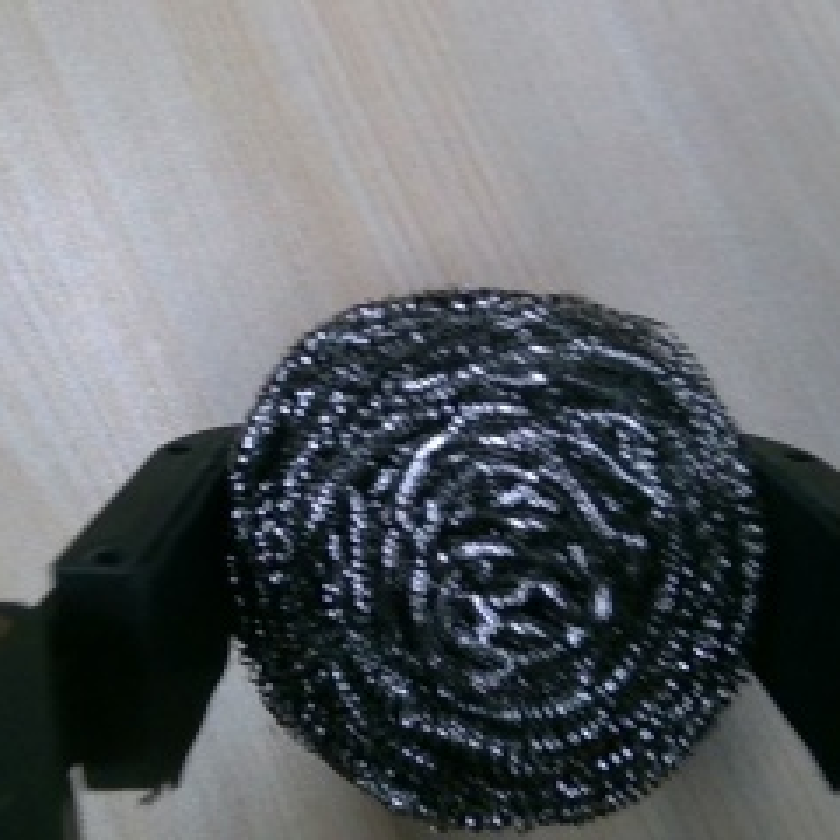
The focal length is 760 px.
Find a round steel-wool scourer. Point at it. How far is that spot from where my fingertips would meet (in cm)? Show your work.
Where the fingertips would meet: at (461, 464), depth ≈ 11.2 cm
Round steel-wool scourer: at (498, 554), depth ≈ 6.4 cm
Forward = object depth - fingertip depth = 6.4 - 11.2 = -4.8 cm
Right of the fingertips ≈ -0.1 cm
Down from the fingertips ≈ 0.5 cm
Total distance = √(forward² + right² + down²) = √((-4.8)² + (-0.1)² + 0.5²) = 4.8 cm
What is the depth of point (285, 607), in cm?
6.7
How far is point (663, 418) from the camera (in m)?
0.067
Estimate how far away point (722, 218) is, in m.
0.112
